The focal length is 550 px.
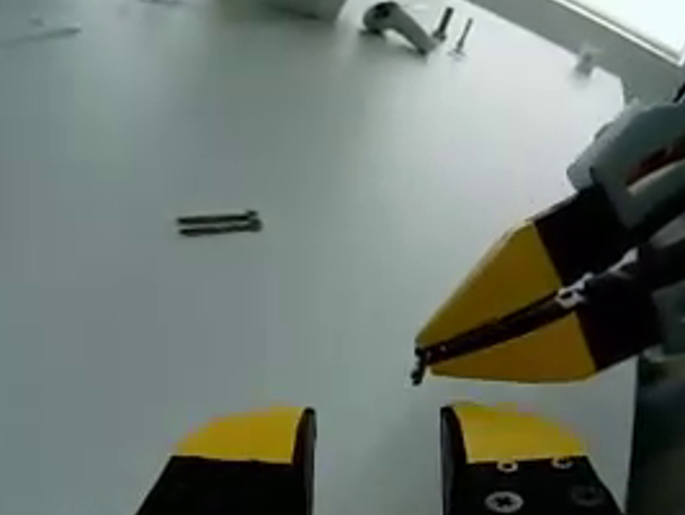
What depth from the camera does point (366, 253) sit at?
1.124ft

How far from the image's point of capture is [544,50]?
4.631 ft

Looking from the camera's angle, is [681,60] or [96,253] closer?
[96,253]

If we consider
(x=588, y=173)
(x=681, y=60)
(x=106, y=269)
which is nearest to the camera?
(x=588, y=173)

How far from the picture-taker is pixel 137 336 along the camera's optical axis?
0.233 meters

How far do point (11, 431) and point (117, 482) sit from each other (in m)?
0.045

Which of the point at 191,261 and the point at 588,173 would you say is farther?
the point at 191,261

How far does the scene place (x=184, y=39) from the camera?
53.2 cm

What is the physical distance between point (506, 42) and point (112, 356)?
50.88 inches

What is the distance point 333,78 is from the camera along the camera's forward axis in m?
0.587

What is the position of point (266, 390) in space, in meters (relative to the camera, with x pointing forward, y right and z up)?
(0.237, -0.034, -0.060)

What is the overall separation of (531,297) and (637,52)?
2328mm

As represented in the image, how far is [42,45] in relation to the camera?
413mm

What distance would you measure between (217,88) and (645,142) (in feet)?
1.318

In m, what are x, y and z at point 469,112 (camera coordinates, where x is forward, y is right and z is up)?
(0.660, 0.162, 0.183)

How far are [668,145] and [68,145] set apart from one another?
0.334 meters

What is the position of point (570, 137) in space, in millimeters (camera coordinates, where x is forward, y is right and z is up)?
(734, 334, 168)

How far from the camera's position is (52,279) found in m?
0.236

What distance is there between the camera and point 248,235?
0.318 meters

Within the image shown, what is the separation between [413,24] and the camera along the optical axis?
81.1 centimetres

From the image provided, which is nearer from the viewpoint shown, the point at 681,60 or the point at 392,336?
the point at 392,336

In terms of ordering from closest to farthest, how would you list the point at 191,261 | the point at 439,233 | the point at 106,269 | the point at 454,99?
the point at 106,269, the point at 191,261, the point at 439,233, the point at 454,99

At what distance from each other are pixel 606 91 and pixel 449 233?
1.121 metres
